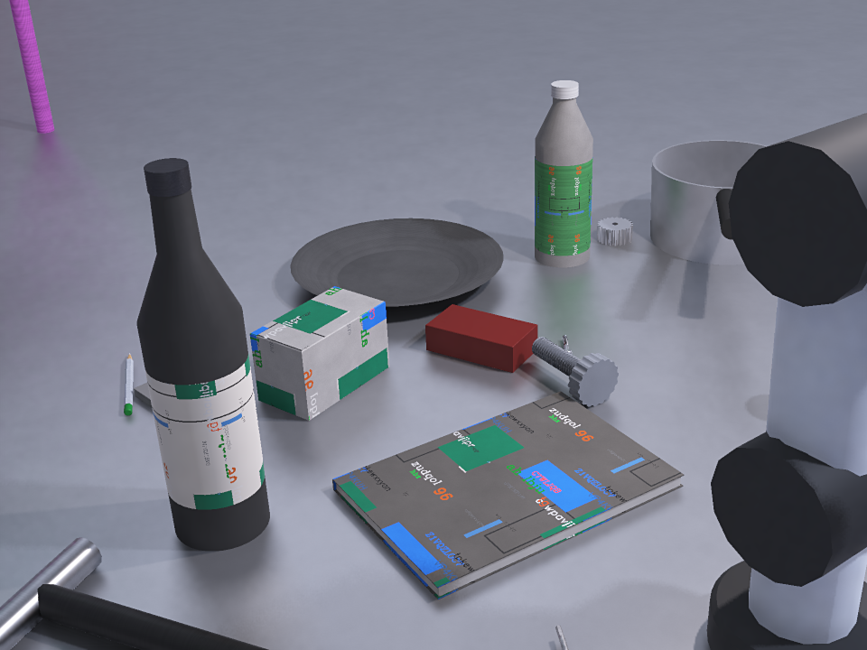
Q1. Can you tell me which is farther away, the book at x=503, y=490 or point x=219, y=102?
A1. point x=219, y=102

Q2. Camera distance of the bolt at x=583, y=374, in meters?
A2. 1.00 metres

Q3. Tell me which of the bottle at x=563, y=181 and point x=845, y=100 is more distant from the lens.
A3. point x=845, y=100

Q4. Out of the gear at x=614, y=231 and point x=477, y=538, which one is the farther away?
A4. the gear at x=614, y=231

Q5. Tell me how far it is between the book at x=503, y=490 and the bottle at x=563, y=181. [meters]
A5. 0.47 metres

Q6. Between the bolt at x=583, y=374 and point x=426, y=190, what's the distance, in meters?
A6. 0.60 metres

